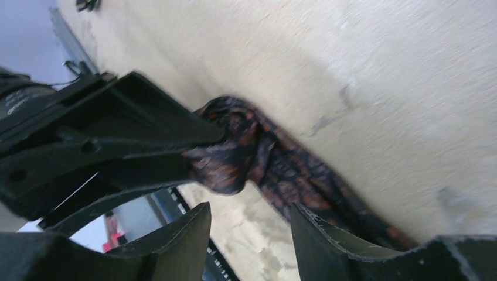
If I wanted my jaws lined up with the dark brown-maroon paisley fabric necktie, how far would I slide sideways?
0.8 cm to the right

What's the approach-axis offset to the dark brown-maroon paisley fabric necktie from the fingertips?
About 4.7 cm

